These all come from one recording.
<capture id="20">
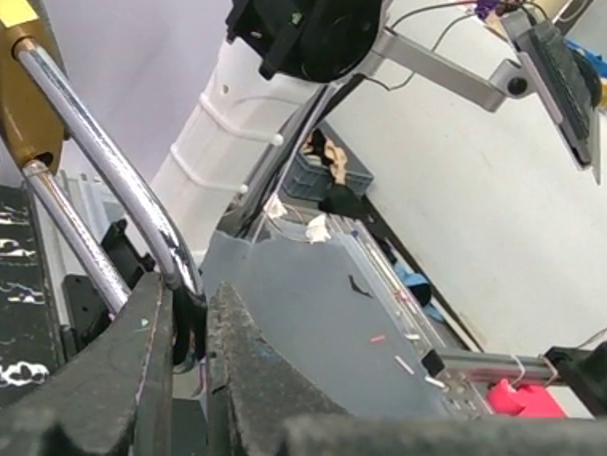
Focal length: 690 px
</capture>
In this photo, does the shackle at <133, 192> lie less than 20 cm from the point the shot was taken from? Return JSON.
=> {"answer": true}
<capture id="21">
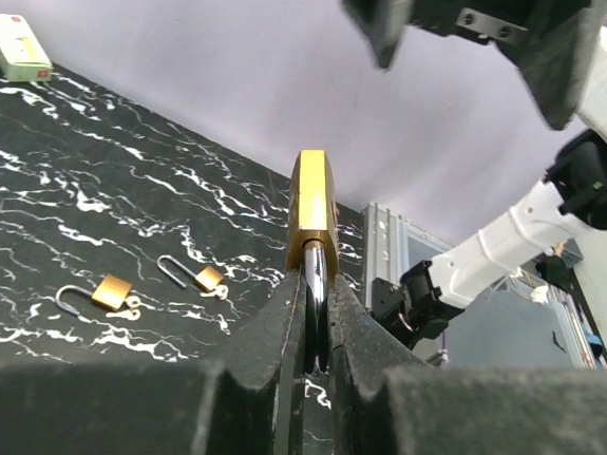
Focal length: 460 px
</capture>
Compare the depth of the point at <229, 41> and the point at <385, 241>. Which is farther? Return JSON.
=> {"answer": "point at <385, 241>"}
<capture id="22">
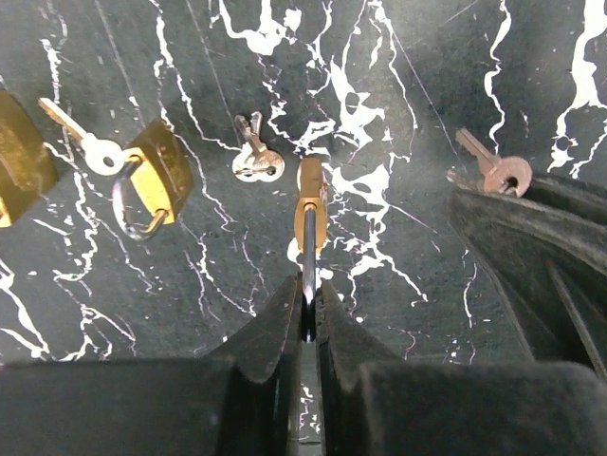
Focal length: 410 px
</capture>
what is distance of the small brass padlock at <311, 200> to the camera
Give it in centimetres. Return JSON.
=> {"answer_cm": 15}
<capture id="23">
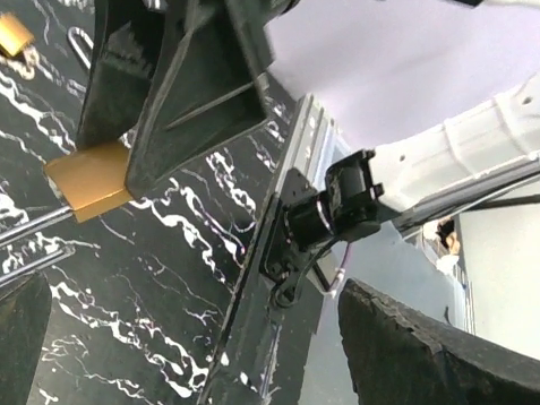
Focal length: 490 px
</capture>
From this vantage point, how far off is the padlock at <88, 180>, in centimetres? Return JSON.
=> {"answer_cm": 24}
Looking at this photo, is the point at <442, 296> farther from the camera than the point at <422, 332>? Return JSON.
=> {"answer": true}
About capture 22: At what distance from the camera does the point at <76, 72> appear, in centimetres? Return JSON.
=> {"answer_cm": 18}
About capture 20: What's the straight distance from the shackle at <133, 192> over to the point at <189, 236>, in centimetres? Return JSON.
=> {"answer_cm": 44}
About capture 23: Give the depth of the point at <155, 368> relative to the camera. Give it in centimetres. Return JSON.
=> {"answer_cm": 42}
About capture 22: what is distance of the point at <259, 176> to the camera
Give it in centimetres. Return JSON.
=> {"answer_cm": 20}
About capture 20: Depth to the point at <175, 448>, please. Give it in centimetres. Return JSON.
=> {"answer_cm": 62}
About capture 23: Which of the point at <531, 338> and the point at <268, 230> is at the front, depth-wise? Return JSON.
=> {"answer": "point at <268, 230>"}
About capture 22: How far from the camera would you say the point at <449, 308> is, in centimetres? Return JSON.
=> {"answer_cm": 25}
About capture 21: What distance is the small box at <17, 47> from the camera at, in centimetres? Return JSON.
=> {"answer_cm": 66}
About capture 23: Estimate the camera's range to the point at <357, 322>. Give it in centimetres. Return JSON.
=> {"answer_cm": 13}
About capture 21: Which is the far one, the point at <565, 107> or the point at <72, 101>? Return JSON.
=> {"answer": "point at <72, 101>"}
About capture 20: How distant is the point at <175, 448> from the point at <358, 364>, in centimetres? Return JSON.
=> {"answer_cm": 32}
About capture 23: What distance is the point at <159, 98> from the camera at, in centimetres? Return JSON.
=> {"answer_cm": 22}
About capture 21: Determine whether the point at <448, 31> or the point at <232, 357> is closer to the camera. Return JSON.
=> {"answer": "point at <232, 357>"}
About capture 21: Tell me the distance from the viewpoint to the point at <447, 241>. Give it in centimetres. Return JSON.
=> {"answer_cm": 96}
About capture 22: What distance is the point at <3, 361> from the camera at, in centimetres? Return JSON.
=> {"answer_cm": 30}
